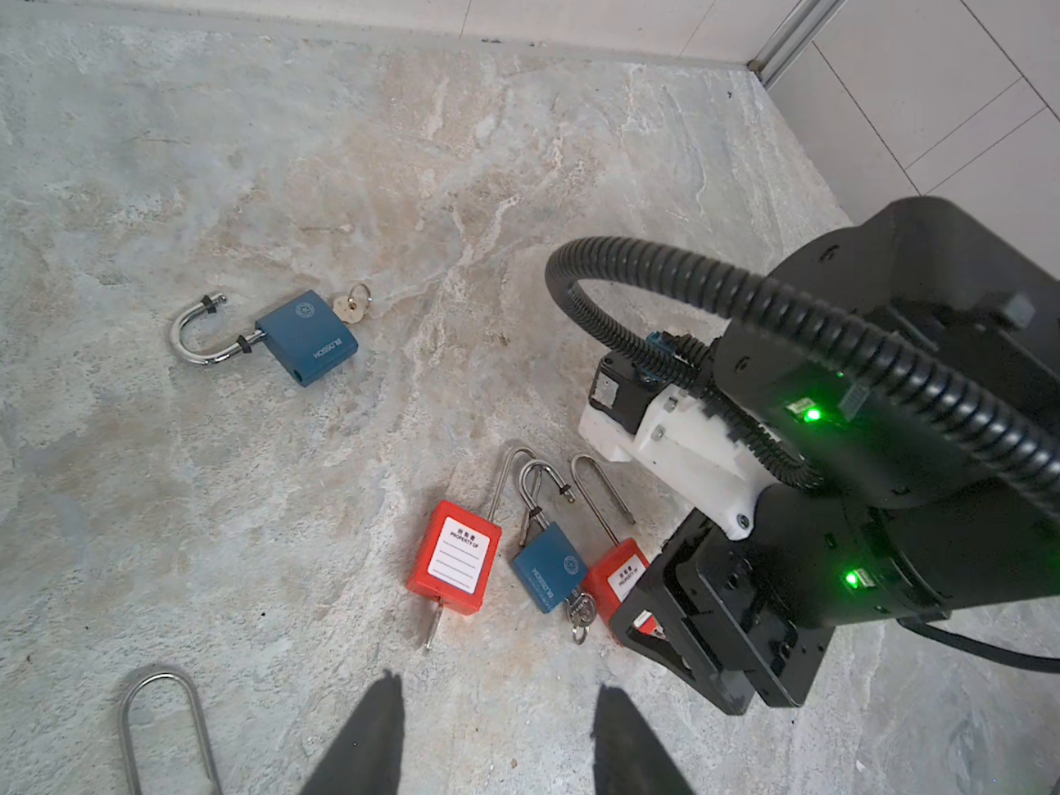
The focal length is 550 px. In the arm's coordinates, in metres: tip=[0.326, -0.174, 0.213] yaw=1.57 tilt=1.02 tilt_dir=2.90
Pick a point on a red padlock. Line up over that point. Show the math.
Red padlock: pixel (613, 576)
Where the gripper would land: (327, 718)
Gap right in the image ≈ 0.152 m
Gap up in the image ≈ 0.067 m
Image right, in the arm's axes = (cos(yaw), sin(yaw)) = (cos(1.57), sin(1.57)) = (0.001, 1.000)
Image up, in the arm's axes = (-sin(yaw), cos(yaw)) = (-1.000, 0.001)
Move = gap right × image right + gap up × image up = 0.152 × (0.001, 1.000) + 0.067 × (-1.000, 0.001) = (-0.067, 0.152) m
Target = tip + move = (0.326, -0.174) + (-0.067, 0.152) = (0.259, -0.022) m
Distance to move = √((-0.067)² + 0.152²) = 0.166 m
Lined up before moving (within 0.02 m)? 0.166 ≥ 0.02, so no
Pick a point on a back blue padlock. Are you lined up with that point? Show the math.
Back blue padlock: pixel (547, 562)
Where the gripper would land: (327, 718)
Gap right in the image ≈ 0.112 m
Gap up in the image ≈ 0.073 m
Image right, in the arm's axes = (cos(yaw), sin(yaw)) = (cos(1.57), sin(1.57)) = (0.001, 1.000)
Image up, in the arm's axes = (-sin(yaw), cos(yaw)) = (-1.000, 0.001)
Move = gap right × image right + gap up × image up = 0.112 × (0.001, 1.000) + 0.073 × (-1.000, 0.001) = (-0.073, 0.112) m
Target = tip + move = (0.326, -0.174) + (-0.073, 0.112) = (0.253, -0.062) m
Distance to move = √((-0.073)² + 0.112²) = 0.134 m
Lined up (within 0.02 m)? 0.134 ≥ 0.02, so no
